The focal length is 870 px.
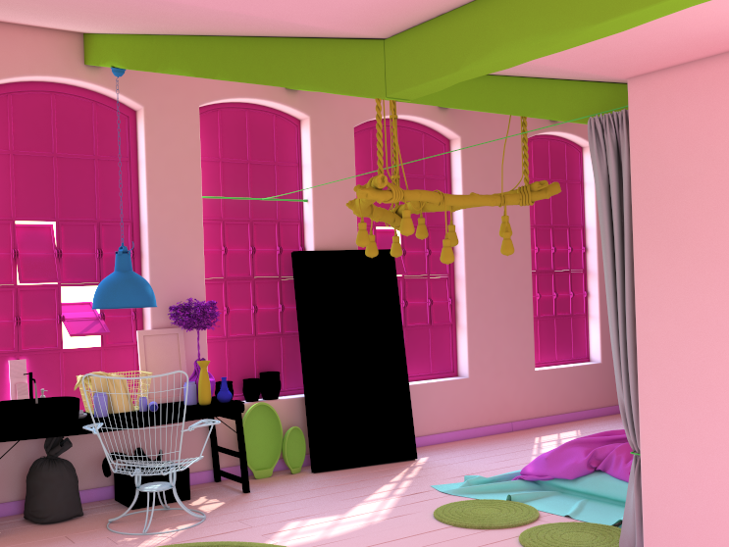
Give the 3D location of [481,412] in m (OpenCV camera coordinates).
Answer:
(1.38, 1.64, 10.23)

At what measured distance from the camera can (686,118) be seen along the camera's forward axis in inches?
183

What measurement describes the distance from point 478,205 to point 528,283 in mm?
4647

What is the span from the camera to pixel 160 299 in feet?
26.4

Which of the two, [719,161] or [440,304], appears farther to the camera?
[440,304]

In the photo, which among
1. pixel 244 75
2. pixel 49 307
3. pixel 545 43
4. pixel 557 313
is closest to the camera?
pixel 545 43

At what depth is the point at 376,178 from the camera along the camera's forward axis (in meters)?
5.58

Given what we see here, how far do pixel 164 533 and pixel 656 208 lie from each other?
4.23 m

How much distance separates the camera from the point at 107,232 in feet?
26.3

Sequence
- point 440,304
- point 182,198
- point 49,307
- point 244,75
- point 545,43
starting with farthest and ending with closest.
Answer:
1. point 440,304
2. point 182,198
3. point 49,307
4. point 244,75
5. point 545,43

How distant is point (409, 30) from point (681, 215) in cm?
188

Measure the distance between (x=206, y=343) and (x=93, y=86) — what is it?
8.39 ft

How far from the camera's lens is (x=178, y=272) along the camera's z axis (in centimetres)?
815

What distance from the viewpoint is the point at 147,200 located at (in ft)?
26.3

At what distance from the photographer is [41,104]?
7725 millimetres

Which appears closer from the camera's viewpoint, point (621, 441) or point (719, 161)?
point (719, 161)

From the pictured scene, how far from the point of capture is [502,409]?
411 inches

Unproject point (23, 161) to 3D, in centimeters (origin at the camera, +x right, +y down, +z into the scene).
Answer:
(-297, -98, 762)

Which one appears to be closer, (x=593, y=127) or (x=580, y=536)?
(x=593, y=127)

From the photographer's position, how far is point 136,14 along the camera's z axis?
440 centimetres

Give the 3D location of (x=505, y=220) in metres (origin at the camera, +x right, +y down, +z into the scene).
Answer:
(1.03, -0.39, 6.35)

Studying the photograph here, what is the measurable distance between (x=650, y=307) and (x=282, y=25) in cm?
253

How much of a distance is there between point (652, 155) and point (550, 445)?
17.5 feet
